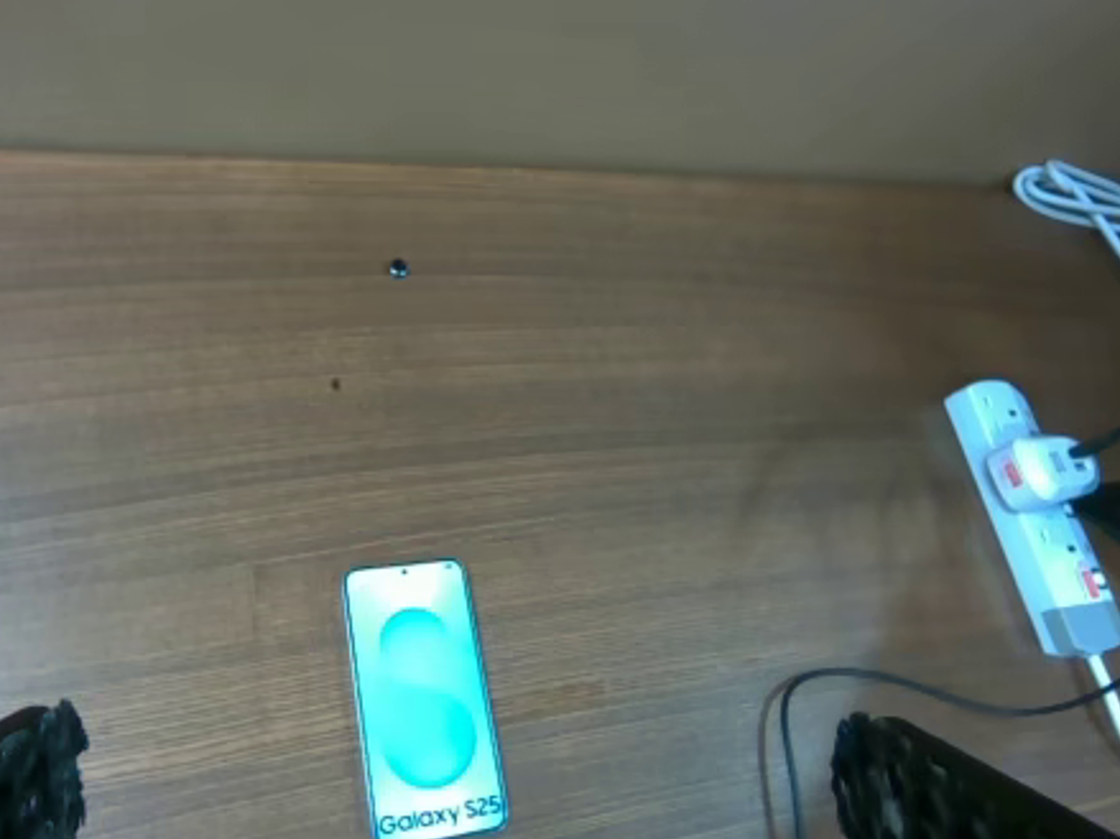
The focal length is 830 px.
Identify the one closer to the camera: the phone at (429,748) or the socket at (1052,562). the phone
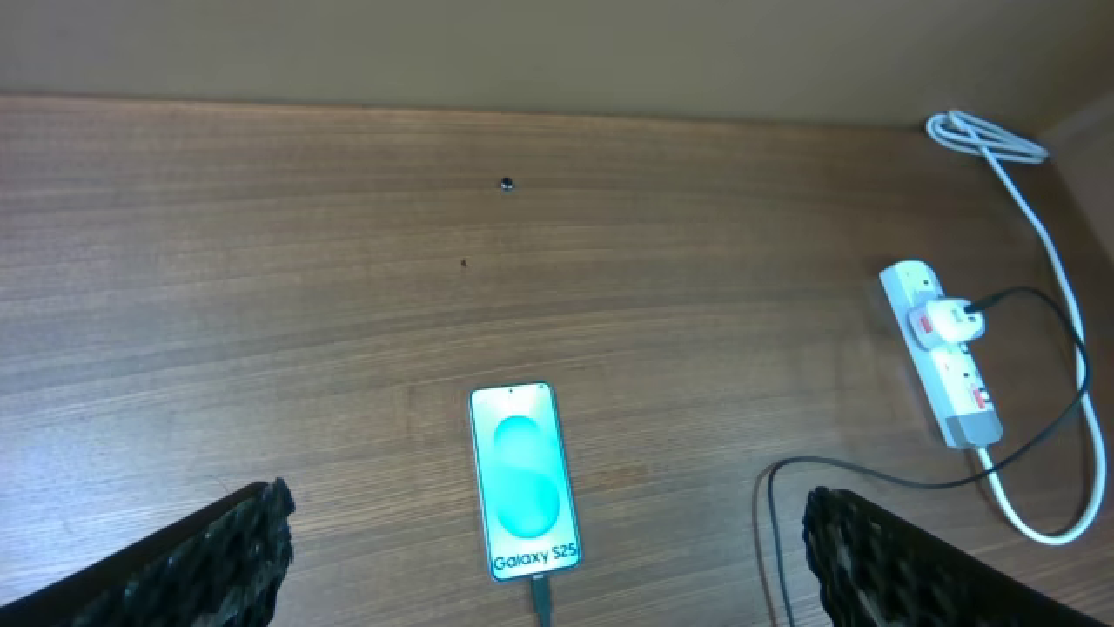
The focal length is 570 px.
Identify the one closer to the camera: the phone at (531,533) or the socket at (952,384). the phone
